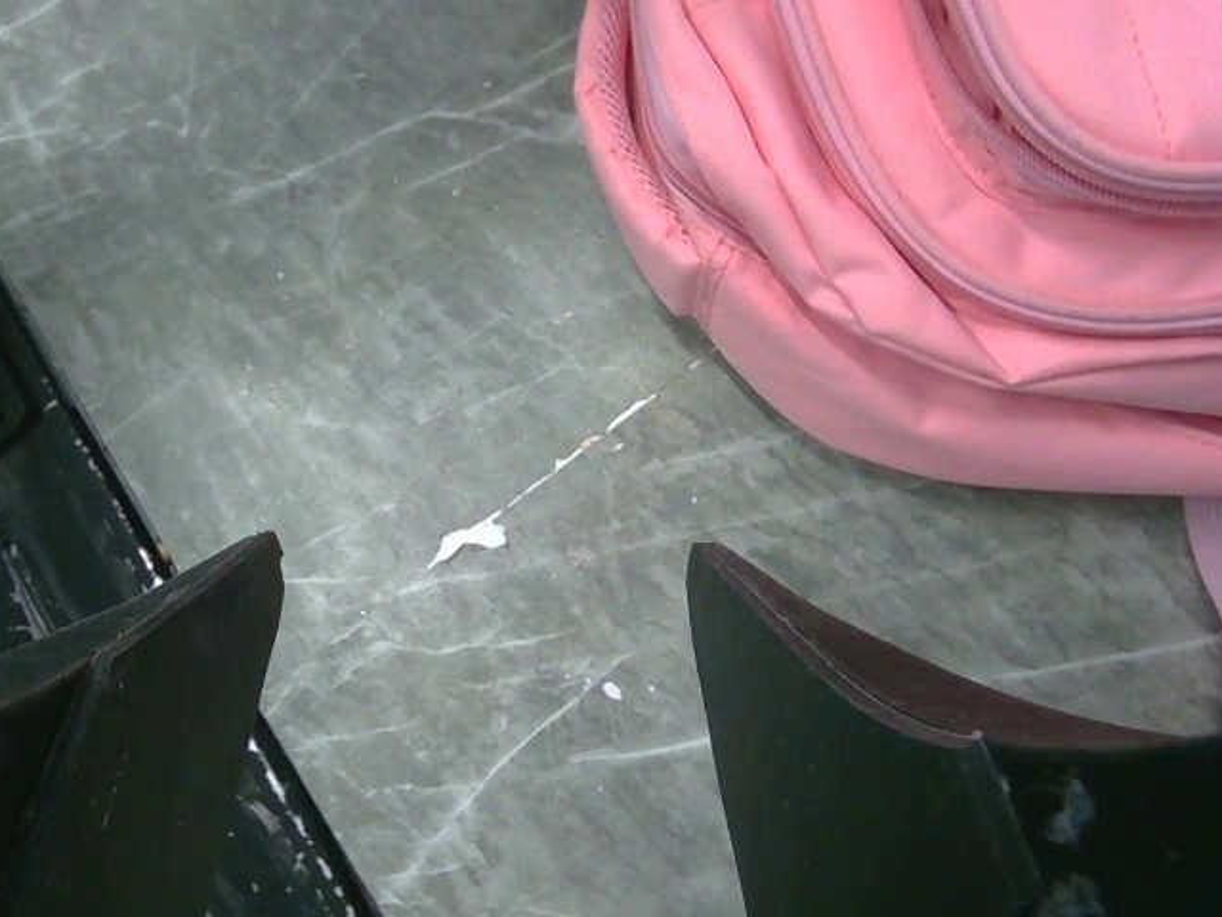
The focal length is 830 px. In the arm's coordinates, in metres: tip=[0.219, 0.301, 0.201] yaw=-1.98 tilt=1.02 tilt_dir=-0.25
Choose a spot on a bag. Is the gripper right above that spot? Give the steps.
Bag: pixel (955, 195)
Where the gripper would land: (622, 561)
Error right in the picture ~ 0.105 m
Error up in the picture ~ 0.099 m
Picture right, in the arm's axes = (cos(yaw), sin(yaw)) = (cos(-1.98), sin(-1.98)) = (-0.398, -0.917)
Picture up, in the arm's axes = (-sin(yaw), cos(yaw)) = (0.917, -0.398)
Move = error right * picture right + error up * picture up = 0.105 * (-0.398, -0.917) + 0.099 * (0.917, -0.398) = (0.049, -0.136) m
New position = tip + move = (0.219, 0.301) + (0.049, -0.136) = (0.268, 0.165) m
Length of the move = sqrt(0.049**2 + (-0.136)**2) = 0.145 m
Lined up (within 0.02 m)? 0.145 >= 0.02, so no
